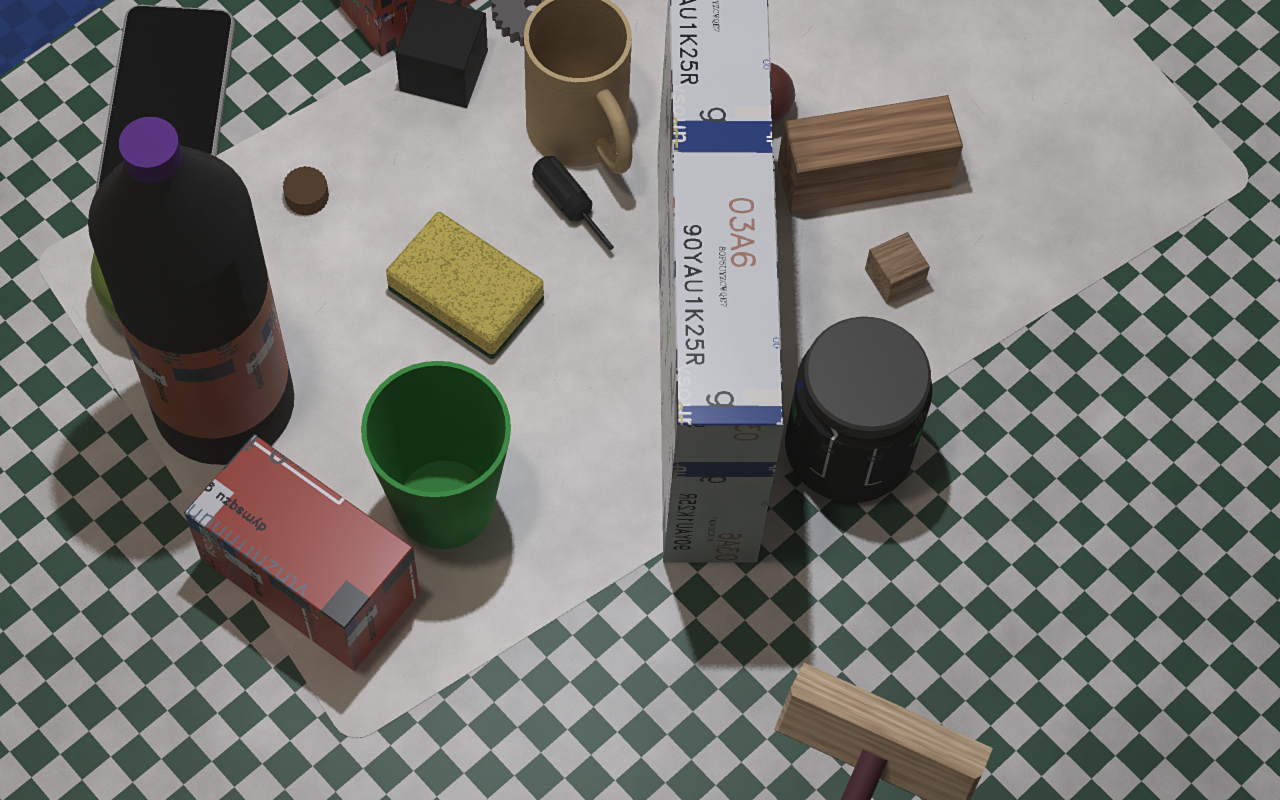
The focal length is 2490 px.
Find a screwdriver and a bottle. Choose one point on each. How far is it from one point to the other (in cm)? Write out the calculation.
Screwdriver: pixel (565, 192), depth: about 159.5 cm
Bottle: pixel (192, 294), depth: about 132.9 cm
Offset across the image: about 20.6 cm
Depth offset = 159.5 - 132.9 = 26.6 cm
Total distance = sqrt(offset across the image^2 + depth offset^2) = sqrt(20.6^2 + 26.6^2) = 33.6 cm
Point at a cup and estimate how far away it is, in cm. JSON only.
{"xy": [438, 449], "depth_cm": 152.0}
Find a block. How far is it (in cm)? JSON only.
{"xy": [869, 154], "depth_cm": 157.2}
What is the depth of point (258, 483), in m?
1.44
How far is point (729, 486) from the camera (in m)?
1.41
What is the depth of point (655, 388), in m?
1.56
